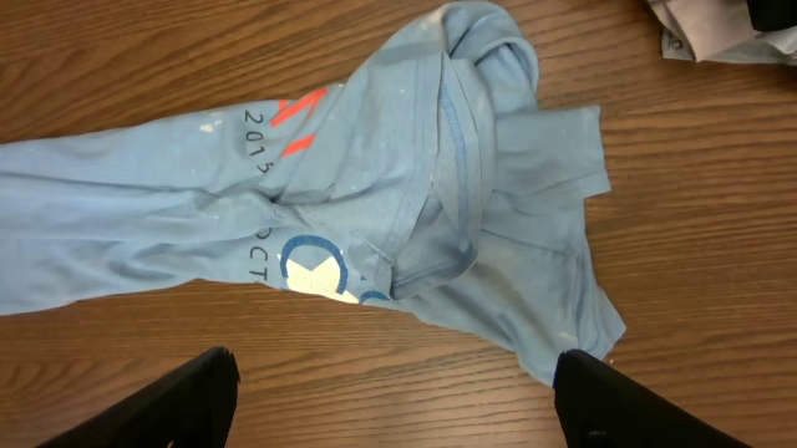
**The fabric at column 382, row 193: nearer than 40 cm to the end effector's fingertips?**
yes

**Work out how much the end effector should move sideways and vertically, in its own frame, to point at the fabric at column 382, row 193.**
1.0 cm to the left and 3.0 cm down

